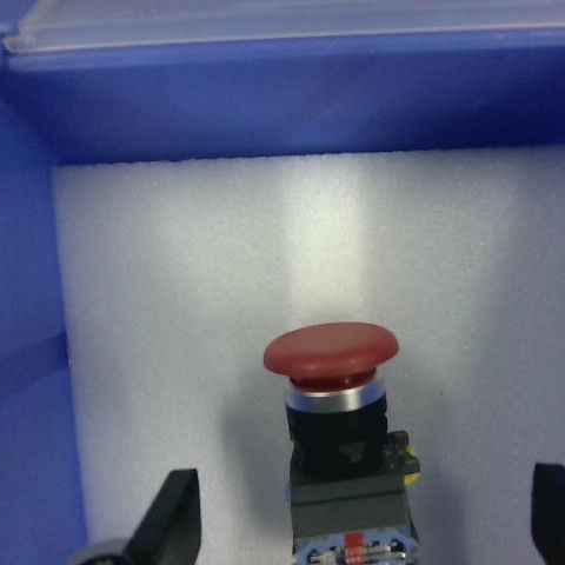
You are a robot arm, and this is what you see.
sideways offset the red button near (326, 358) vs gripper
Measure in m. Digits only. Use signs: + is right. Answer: -0.01
